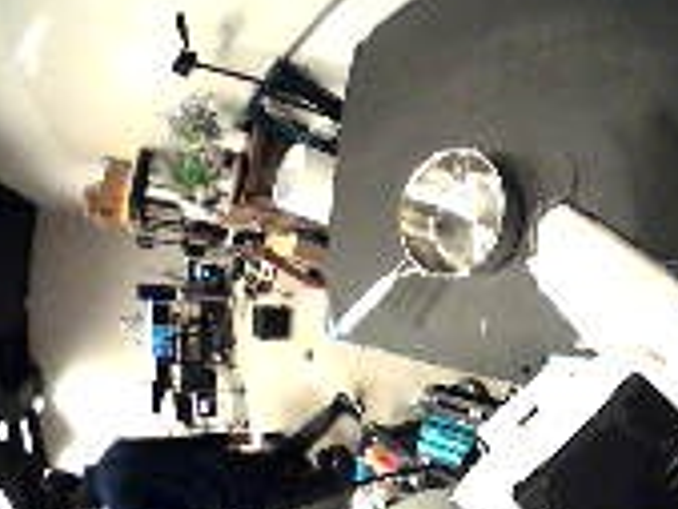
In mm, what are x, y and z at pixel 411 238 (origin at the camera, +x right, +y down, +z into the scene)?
(114, -25, 482)

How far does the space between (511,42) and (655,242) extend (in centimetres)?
41.9

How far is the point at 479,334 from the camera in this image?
0.424 metres

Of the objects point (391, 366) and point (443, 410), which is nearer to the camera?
point (443, 410)

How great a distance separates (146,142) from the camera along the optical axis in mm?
1899

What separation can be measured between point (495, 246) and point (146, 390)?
615.4cm

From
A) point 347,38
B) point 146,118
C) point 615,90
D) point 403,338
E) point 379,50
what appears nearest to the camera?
point 615,90

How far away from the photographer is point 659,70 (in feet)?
0.687

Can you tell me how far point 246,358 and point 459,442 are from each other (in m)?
3.967

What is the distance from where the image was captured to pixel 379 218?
658mm

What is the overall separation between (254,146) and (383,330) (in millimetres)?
1178

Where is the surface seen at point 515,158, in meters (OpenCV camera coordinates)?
(0.261, -0.147, 0.401)

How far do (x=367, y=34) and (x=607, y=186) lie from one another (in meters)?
0.917

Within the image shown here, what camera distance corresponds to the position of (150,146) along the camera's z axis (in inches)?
76.78

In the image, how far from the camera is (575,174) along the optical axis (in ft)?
1.048

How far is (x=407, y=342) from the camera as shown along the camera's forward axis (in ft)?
1.793

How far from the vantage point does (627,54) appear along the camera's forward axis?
245mm

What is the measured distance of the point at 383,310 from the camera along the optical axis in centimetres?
61.0

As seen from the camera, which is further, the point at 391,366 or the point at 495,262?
the point at 391,366

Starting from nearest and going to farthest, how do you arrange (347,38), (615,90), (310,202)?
1. (615,90)
2. (347,38)
3. (310,202)

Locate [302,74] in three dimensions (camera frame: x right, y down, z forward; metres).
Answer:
(-0.169, -0.718, 1.138)

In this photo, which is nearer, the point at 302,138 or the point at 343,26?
the point at 343,26

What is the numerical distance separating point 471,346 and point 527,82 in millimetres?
434
